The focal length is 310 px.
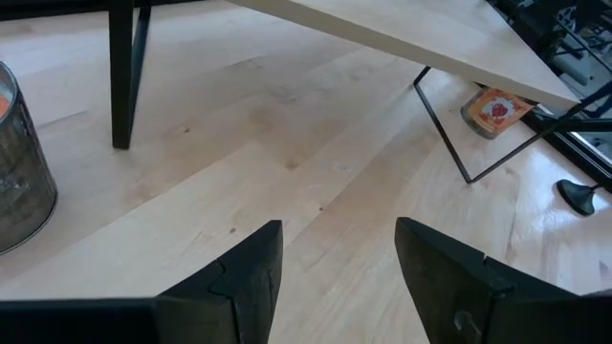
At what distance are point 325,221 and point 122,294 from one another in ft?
0.524

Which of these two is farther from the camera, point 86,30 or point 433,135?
point 433,135

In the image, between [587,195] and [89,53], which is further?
[587,195]

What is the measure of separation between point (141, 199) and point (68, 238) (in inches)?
1.87

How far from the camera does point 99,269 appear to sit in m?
0.184

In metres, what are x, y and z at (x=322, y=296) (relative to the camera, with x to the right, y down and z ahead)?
(0.011, 0.091, 0.233)

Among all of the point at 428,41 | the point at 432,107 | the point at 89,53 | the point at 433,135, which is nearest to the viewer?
the point at 428,41

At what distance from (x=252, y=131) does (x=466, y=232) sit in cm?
26.2

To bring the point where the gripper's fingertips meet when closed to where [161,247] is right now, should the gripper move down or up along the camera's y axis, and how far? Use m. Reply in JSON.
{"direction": "down", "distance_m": 0.029}

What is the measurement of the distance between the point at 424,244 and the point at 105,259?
0.627ft

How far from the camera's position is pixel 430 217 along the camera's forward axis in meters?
0.340

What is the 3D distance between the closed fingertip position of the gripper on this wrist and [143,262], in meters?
0.149

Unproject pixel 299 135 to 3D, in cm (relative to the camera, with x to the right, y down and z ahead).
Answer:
(-0.9, -4.3, 32.9)

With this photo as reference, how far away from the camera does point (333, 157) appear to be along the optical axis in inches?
13.01

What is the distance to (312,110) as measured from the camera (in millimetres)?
361

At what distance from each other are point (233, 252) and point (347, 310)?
0.183 m

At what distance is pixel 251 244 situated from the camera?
8.5 cm

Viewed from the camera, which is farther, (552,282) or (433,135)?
(433,135)

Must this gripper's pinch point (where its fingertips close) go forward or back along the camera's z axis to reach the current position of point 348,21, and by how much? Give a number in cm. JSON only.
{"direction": "forward", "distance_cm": 7.6}

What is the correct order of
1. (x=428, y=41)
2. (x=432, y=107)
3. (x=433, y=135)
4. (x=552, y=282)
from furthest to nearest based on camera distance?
(x=432, y=107) → (x=433, y=135) → (x=552, y=282) → (x=428, y=41)

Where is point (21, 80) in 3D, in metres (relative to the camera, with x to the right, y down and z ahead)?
(-0.218, -0.072, 0.233)

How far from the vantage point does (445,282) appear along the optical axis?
74 mm

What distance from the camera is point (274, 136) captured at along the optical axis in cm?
31.2

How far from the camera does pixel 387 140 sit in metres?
0.391

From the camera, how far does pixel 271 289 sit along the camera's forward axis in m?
0.086

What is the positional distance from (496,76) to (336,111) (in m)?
0.176

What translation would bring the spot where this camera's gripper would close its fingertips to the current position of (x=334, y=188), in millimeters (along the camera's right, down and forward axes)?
(15, -6, 195)
